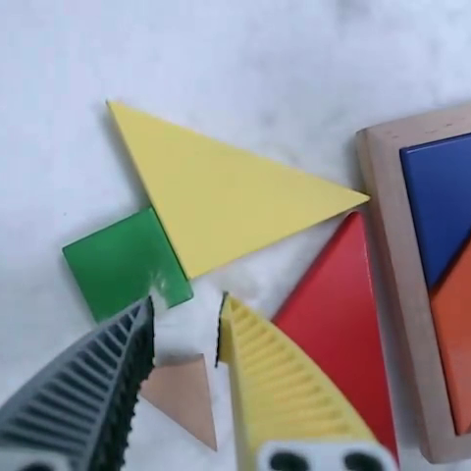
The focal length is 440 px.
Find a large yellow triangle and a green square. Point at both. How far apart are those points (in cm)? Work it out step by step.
Large yellow triangle: pixel (209, 195), depth ≈ 15.6 cm
Green square: pixel (123, 263), depth ≈ 15.8 cm
Offset in the image plane ≈ 3.9 cm
Depth offset = 15.8 - 15.6 = 0.2 cm
Total distance = √(offset in the image plane² + depth offset²) = √(3.9² + 0.2²) = 3.9 cm
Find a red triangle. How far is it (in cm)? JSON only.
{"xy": [341, 314], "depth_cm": 15.5}
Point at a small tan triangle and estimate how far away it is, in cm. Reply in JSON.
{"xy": [184, 392], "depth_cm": 16.5}
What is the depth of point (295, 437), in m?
0.084
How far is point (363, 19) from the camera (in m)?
0.158
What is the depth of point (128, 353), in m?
0.106
